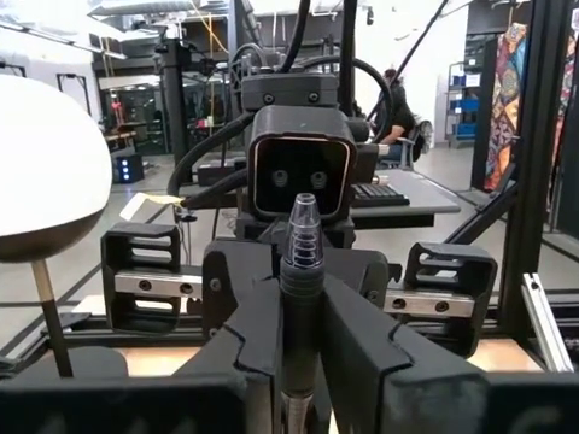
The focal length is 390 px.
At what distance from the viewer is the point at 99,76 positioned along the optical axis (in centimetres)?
494.8

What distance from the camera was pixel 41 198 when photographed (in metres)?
0.360

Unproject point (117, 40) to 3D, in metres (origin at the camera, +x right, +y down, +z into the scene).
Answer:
(-2.230, -2.295, 4.899)

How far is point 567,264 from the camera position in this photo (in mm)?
2866

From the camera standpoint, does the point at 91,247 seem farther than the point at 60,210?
Yes

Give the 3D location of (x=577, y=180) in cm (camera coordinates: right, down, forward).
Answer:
(222.9, -28.5, 319.4)

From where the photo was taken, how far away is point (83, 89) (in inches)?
191.37

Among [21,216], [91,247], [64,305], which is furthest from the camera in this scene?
[91,247]

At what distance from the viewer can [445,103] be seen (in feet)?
17.376

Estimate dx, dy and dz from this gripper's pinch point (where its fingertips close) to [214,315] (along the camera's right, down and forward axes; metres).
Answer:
(-0.036, 0.025, 0.069)

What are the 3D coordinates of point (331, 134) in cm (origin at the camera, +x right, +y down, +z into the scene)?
(1.9, -3.8, 18.4)

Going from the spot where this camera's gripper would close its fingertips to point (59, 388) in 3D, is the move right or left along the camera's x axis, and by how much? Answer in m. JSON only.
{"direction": "left", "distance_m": 0.022}

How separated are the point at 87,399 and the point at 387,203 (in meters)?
1.094

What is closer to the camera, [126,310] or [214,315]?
[214,315]

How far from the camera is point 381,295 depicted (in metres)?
0.178

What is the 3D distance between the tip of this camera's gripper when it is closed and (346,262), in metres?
0.069

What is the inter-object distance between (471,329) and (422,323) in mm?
23

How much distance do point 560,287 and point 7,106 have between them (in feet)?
9.808

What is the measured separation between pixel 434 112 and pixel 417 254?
563.9cm

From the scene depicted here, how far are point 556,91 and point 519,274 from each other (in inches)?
9.82

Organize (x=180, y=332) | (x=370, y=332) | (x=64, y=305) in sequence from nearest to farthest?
(x=370, y=332) < (x=180, y=332) < (x=64, y=305)

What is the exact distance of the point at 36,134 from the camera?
361mm

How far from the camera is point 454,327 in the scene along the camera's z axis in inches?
8.02

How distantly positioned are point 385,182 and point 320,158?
113.3cm

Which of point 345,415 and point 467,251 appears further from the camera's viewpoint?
point 467,251

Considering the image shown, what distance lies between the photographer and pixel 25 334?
2.208m

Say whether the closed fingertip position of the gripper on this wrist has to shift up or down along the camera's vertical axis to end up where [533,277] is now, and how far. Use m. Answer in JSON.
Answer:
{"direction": "down", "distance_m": 0.067}
